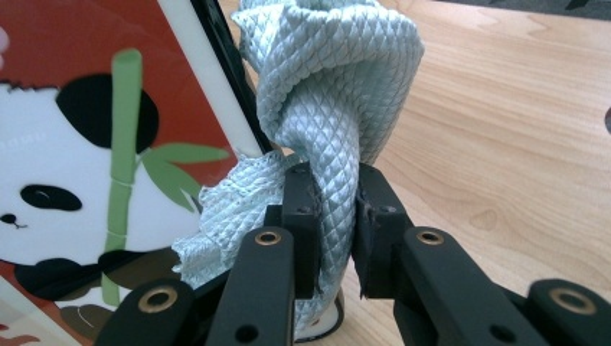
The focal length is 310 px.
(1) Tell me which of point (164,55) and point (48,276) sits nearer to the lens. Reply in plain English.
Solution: Of the two, point (164,55) and point (48,276), the one nearest the camera is point (164,55).
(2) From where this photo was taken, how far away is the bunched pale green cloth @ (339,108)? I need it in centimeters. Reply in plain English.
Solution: The estimated depth of the bunched pale green cloth @ (339,108) from the camera is 8.6 centimeters.
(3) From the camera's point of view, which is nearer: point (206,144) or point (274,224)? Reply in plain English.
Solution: When point (206,144) and point (274,224) are compared by distance to the camera, the closer is point (274,224).
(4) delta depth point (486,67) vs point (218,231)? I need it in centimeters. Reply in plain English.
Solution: The extra depth of point (486,67) over point (218,231) is 14.8 centimeters.
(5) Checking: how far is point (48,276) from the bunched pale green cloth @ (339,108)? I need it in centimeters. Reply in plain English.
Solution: The Euclidean distance from point (48,276) to the bunched pale green cloth @ (339,108) measures 15.5 centimeters.
